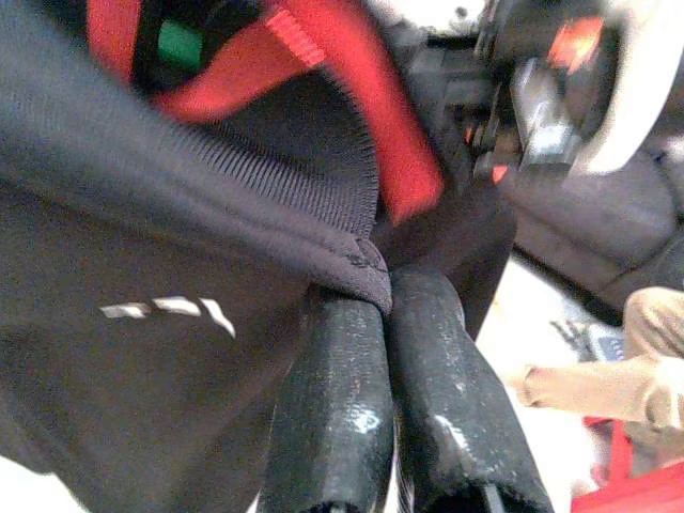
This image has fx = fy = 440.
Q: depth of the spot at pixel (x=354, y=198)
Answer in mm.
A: I'd estimate 106 millimeters.
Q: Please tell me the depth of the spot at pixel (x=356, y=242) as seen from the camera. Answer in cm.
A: Estimated at 8.6 centimeters.
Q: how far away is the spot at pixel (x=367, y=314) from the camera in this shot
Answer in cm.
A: Roughly 7.1 centimeters.
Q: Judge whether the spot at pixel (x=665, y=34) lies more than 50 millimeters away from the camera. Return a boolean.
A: true
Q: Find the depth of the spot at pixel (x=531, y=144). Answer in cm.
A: The depth is 11.0 centimeters.
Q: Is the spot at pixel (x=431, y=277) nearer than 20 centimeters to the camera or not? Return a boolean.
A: true
